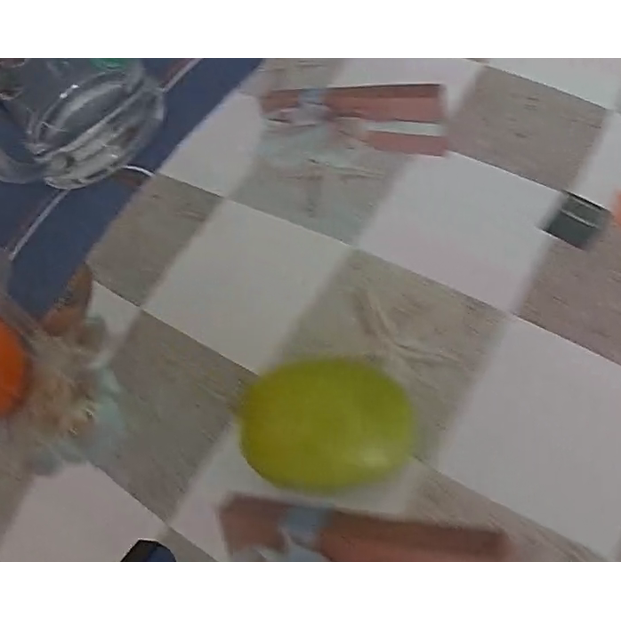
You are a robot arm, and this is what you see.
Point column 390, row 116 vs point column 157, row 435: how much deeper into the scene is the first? approximately 5.0 cm
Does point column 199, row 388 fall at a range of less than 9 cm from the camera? no
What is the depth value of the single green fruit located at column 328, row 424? approximately 14.0 cm
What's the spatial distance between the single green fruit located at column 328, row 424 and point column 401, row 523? approximately 4.4 cm
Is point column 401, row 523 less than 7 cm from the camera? no
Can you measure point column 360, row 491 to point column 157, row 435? approximately 7.7 cm
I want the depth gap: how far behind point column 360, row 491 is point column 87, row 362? approximately 5.1 cm
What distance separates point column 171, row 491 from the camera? approximately 17.7 cm
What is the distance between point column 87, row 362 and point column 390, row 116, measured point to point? approximately 16.9 cm
